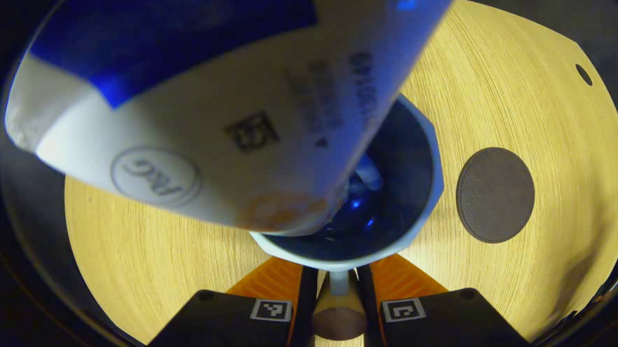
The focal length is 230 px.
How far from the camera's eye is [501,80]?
0.176 meters

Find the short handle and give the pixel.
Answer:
(336, 308)

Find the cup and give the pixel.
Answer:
(427,174)

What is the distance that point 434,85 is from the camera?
0.193 meters

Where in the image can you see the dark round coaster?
(494,195)

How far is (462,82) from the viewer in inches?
7.32

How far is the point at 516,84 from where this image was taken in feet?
0.560

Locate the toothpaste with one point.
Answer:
(252, 69)
